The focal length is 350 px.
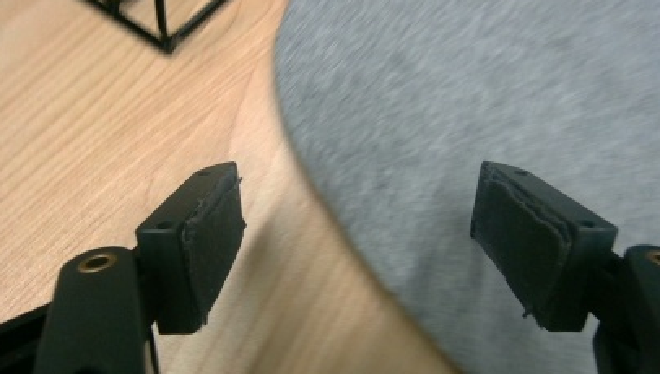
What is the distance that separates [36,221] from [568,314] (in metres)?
0.15

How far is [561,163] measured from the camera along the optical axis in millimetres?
122

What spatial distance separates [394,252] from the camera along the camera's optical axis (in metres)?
0.11

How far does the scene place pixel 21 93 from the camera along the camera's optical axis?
0.438ft

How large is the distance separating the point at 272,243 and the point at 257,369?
37mm

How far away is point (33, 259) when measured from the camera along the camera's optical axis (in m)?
0.11

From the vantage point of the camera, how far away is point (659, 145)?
124 millimetres

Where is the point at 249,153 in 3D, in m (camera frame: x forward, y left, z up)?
(0.125, 0.028, 0.012)

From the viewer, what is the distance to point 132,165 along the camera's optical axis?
4.82 inches

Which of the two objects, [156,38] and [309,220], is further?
[156,38]

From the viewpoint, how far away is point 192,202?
74 mm

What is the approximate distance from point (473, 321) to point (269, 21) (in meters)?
0.14

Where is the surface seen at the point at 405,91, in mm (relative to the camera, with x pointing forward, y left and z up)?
(133, -29, 36)

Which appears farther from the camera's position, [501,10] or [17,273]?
[501,10]

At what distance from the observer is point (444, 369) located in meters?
0.10

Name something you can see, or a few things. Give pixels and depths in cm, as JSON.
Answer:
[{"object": "grey knit", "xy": [493, 91], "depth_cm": 13.3}]

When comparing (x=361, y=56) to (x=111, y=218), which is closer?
(x=111, y=218)
